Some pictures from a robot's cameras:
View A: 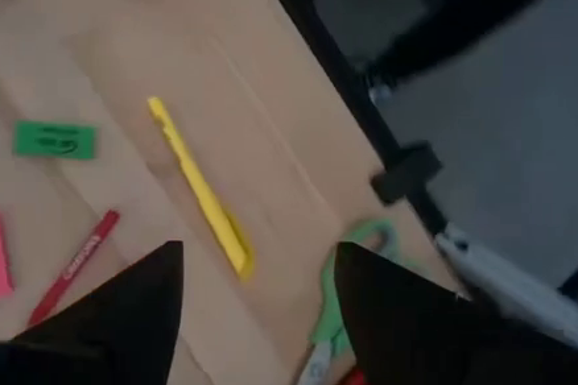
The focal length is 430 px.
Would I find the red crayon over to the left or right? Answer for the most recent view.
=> left
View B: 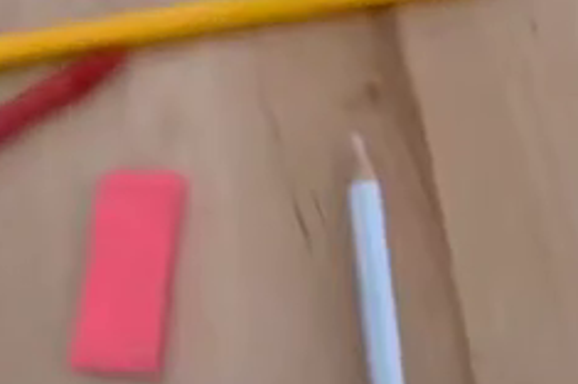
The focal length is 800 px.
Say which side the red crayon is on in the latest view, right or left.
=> left
